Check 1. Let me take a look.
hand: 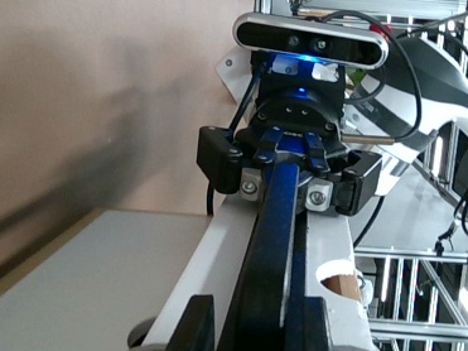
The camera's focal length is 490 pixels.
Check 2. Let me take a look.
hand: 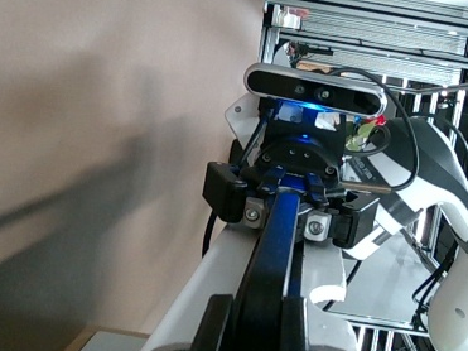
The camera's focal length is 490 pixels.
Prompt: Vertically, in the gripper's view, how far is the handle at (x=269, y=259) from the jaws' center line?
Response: 0.018 m up.

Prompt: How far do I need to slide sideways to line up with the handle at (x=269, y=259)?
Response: 0.004 m right.

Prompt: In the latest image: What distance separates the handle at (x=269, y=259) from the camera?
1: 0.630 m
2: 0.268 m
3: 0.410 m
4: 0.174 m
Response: 4

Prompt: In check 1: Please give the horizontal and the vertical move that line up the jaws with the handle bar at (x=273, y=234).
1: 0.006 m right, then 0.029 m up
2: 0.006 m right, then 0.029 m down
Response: 1

